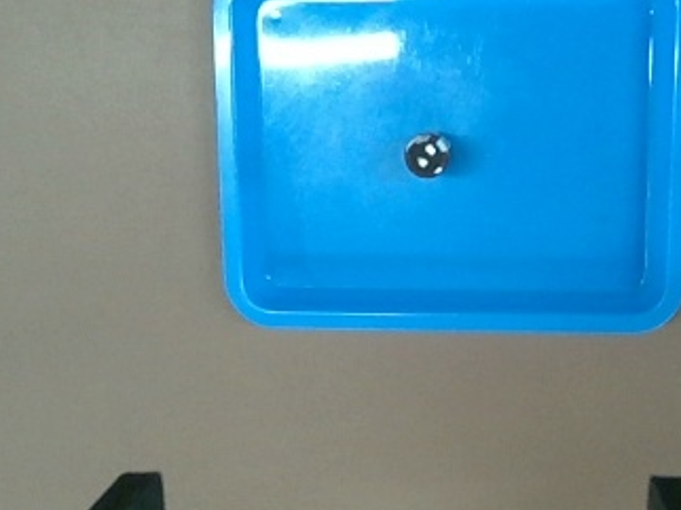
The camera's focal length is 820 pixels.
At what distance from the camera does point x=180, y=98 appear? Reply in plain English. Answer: Relative to the camera, point x=180, y=98 sits at a depth of 25 inches.
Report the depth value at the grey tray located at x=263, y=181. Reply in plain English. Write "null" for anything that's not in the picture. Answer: null
